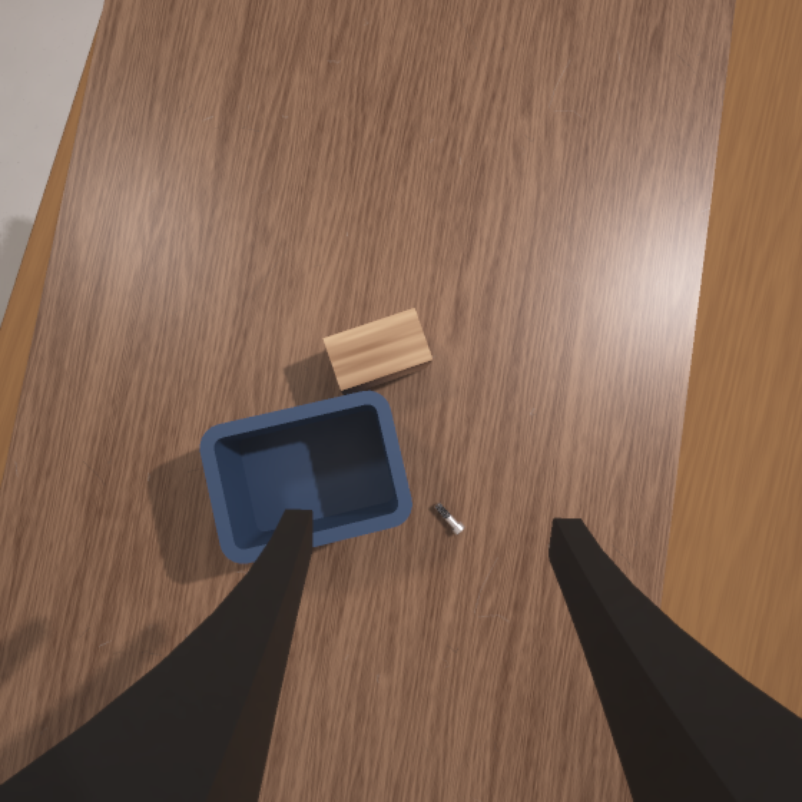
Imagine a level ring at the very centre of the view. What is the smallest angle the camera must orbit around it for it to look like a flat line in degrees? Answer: Approximately 85°
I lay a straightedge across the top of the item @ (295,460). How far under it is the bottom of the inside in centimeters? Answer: Approximately 5.7 centimetres
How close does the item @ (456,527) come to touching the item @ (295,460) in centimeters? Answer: Approximately 1.8 centimetres
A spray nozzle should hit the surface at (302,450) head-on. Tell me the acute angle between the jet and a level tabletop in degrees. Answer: Approximately 90°
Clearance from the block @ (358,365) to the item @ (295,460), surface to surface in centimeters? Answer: Approximately 0.5 centimetres
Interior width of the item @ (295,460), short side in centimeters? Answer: Approximately 5.5 centimetres
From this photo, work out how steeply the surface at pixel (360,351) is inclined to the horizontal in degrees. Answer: Approximately 0°
